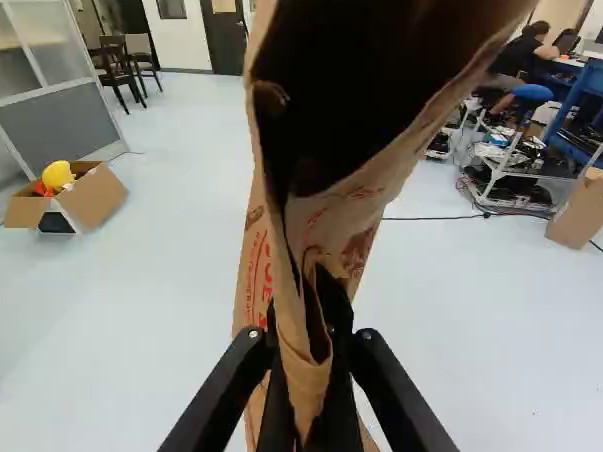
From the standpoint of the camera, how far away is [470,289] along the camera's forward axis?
1.169 meters

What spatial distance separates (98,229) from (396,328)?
5.800ft

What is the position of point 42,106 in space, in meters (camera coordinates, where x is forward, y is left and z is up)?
(1.630, 1.746, 0.806)

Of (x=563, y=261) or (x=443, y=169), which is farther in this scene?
(x=443, y=169)

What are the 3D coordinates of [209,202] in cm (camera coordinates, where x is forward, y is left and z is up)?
(173.9, 65.9, 16.7)

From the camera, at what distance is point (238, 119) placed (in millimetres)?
3307

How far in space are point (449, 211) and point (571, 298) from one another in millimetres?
812

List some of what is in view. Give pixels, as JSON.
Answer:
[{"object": "paper grocery bag", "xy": [330, 225]}]

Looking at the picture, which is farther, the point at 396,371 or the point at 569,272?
the point at 569,272

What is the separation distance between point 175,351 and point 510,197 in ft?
7.396

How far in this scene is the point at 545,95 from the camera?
7.775 feet

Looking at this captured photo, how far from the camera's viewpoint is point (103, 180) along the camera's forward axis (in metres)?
1.523

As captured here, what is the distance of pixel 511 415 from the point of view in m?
0.748

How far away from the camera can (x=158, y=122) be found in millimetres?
3169

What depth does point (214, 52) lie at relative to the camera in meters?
6.060

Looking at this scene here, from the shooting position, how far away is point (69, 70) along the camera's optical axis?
1.729 m

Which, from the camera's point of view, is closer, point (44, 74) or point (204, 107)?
point (44, 74)

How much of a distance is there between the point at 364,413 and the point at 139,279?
115.9 cm
